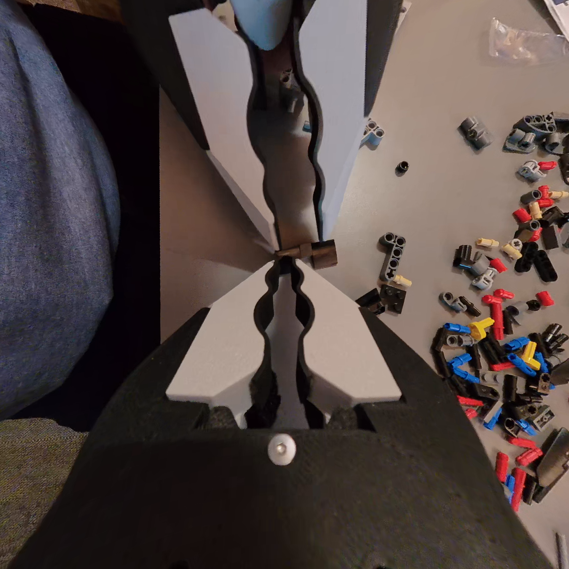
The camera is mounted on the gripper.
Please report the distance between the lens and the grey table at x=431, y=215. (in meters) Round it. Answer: Roughly 0.17 m
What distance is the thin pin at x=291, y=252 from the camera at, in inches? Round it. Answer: Roughly 6 in
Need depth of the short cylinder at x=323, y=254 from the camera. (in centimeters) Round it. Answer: Roughly 16 cm
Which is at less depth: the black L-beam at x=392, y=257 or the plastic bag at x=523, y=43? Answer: The black L-beam
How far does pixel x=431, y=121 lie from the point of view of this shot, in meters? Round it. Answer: Roughly 0.18 m
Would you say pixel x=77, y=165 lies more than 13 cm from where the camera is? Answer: Yes
